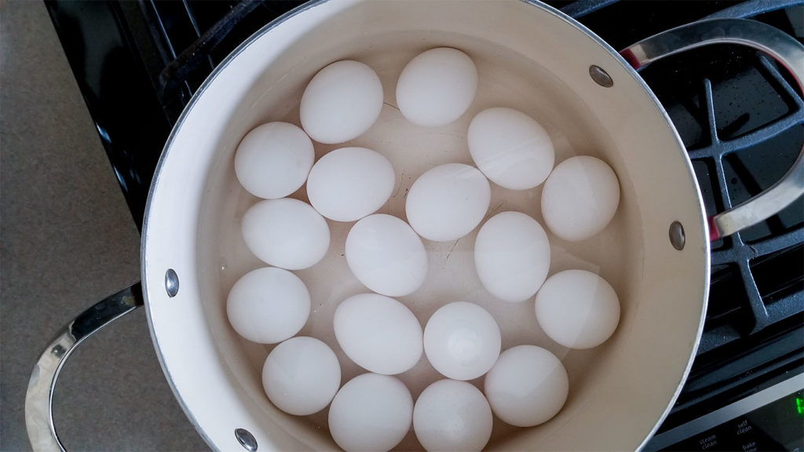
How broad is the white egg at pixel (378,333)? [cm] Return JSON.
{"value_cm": 4.3}
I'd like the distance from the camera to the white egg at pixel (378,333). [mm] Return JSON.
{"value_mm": 466}
